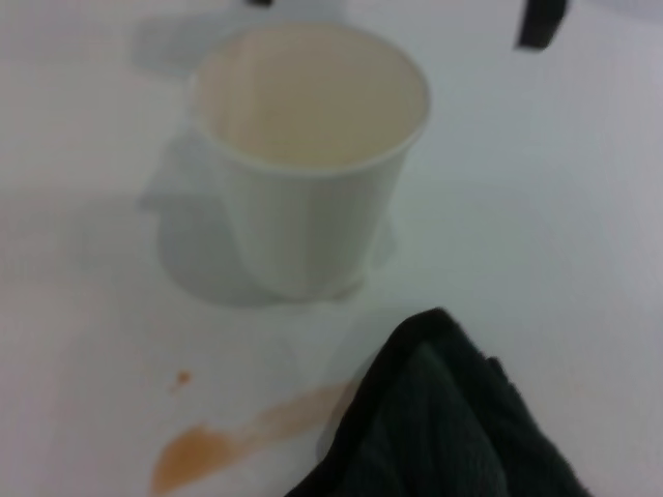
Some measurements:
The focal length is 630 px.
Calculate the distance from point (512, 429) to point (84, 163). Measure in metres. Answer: 0.20
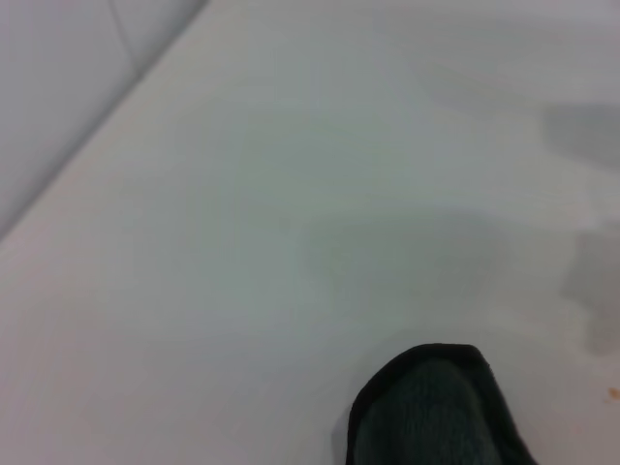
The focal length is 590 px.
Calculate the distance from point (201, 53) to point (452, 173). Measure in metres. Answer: 0.21
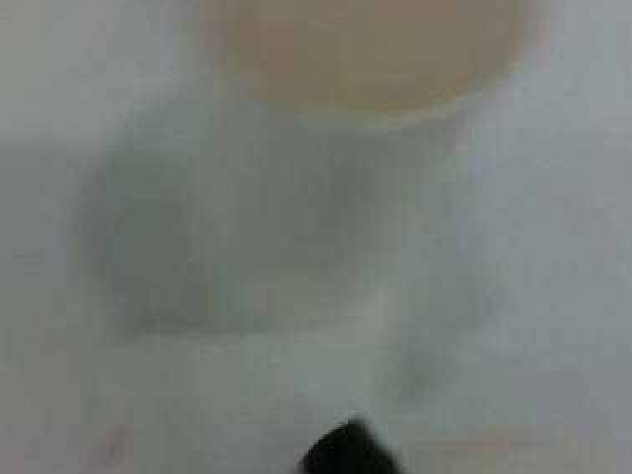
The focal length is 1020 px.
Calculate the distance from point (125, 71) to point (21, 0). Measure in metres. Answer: 0.04
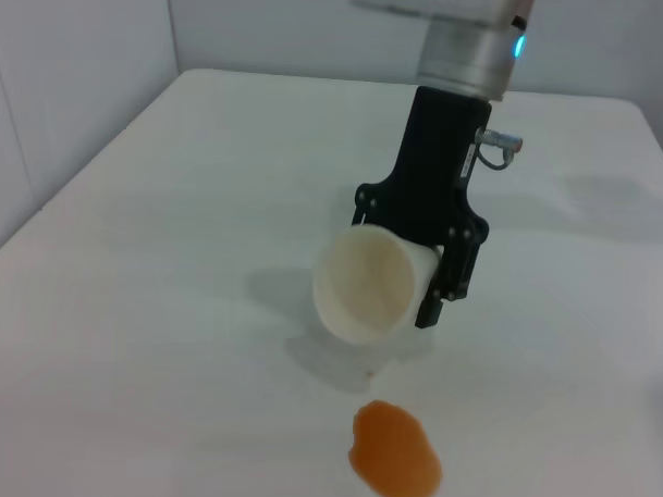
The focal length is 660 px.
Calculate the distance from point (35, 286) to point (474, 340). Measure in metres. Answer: 0.33
